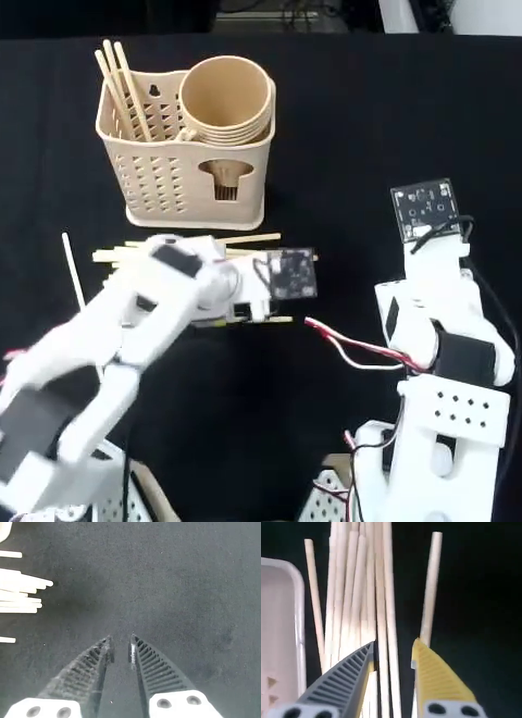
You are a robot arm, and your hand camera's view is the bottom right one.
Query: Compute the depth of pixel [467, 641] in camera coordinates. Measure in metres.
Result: It's 0.133 metres away.
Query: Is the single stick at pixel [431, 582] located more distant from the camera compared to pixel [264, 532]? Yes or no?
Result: no
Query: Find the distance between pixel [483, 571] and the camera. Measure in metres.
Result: 0.120 metres, roughly.
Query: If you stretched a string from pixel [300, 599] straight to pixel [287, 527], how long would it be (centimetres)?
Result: approx 5.6 centimetres
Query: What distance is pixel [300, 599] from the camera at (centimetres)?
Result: Around 15.1 centimetres.
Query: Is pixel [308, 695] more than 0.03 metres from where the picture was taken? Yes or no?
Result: yes
